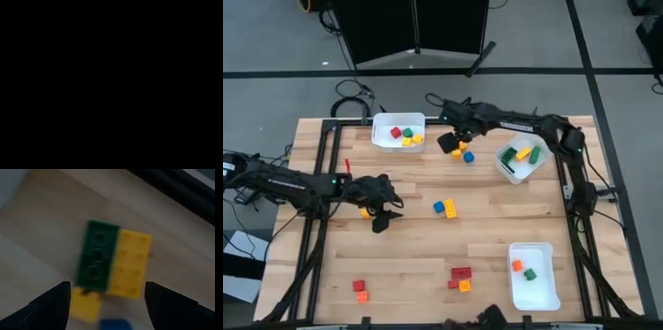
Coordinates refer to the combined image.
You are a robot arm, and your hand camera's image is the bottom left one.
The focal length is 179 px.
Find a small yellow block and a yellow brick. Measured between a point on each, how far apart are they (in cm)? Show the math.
Small yellow block: at (86, 306), depth ≈ 16.1 cm
Yellow brick: at (134, 264), depth ≈ 17.0 cm
Gap across the image ≈ 5.9 cm
Depth gap = 17.0 - 16.1 = 0.9 cm
Total distance = sqrt(gap across the image^2 + depth gap^2) = sqrt(5.9^2 + 0.9^2) = 6.0 cm
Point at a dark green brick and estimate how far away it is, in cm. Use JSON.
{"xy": [97, 257], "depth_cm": 17.1}
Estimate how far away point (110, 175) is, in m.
0.196
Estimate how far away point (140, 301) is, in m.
0.192
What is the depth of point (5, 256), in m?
0.195
